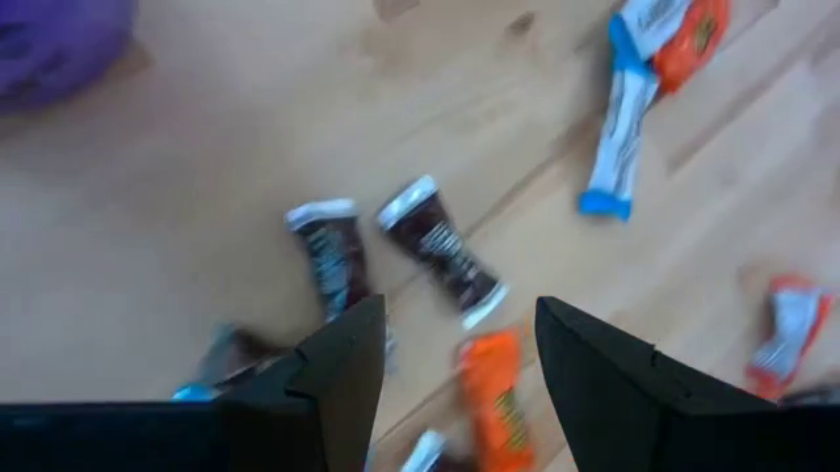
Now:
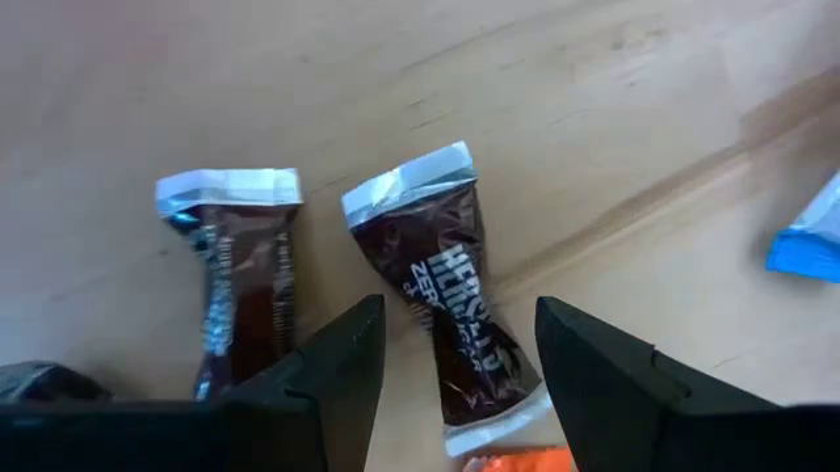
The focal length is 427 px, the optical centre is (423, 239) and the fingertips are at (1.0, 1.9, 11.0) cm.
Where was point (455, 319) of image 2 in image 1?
[448, 257]
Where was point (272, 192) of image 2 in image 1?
[343, 210]
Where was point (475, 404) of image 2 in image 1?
[465, 301]
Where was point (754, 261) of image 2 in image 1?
[574, 211]
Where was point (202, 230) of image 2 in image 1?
[316, 232]
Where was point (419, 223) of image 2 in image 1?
[418, 218]
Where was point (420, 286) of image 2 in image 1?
[427, 247]
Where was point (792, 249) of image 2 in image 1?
[591, 200]
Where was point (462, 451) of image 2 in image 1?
[470, 328]
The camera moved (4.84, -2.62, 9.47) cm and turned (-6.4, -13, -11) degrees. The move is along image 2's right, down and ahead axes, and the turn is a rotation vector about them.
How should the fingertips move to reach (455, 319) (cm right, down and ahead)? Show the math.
Match in image 1: (448, 257)
Lens distortion: small
Corrected for the turn = (448, 257) rotated by (6.4, 13, 11) degrees = (548, 223)
Shift in y = 223 - 319 = -96 px
Pixels from centre = 223 - 239 = -16 px
Depth = (focal length × move down - pixels from centre × move ahead) / shift = (427 × (-2.62) - (-16) × 9.47) / (-96) = (-1118.74 - (-151.52)) / (-96) = -967.22 / (-96) = 10.1 cm
Right of the camera = (x - centre x) × depth / focal length = (455 - 423) × 10.1 / 427 = 0.8 cm
Down from the camera = (y - centre y) × depth / focal length = (319 - 239) × 10.1 / 427 = 1.9 cm
Offset = (right, down, depth) - fingertips = (0.8, 1.9, 10.1) - (1.0, 1.9, 11.0) = (-0.2, 0.0, -0.9) cm
Would the fingertips close on that exact spot? yes
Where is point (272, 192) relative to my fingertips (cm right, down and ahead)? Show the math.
Match in image 1: (343, 210)
Lens distortion: small
Corrected for the turn = (343, 210) rotated by (6.4, 13, 11) degrees = (451, 157)
Shift in x = 451 - 272 = 179 px
Pixels from centre = 451 - 423 = 28 px
Depth = (focal length × move right - pixels from centre × move ahead) / shift = (427 × 4.84 - 28 × 9.47) / 179 = (2066.68 - 265.16) / 179 = 1801.52 / 179 = 10.1 cm
Right of the camera = (x - centre x) × depth / focal length = (272 - 423) × 10.1 / 427 = -3.6 cm
Down from the camera = (y - centre y) × depth / focal length = (192 - 239) × 10.1 / 427 = -1.1 cm
Offset = (right, down, depth) - fingertips = (-3.6, -1.1, 10.1) - (1.0, 1.9, 11.0) = (-4.6, -3.0, -0.9) cm
Would the fingertips close on that exact spot? no
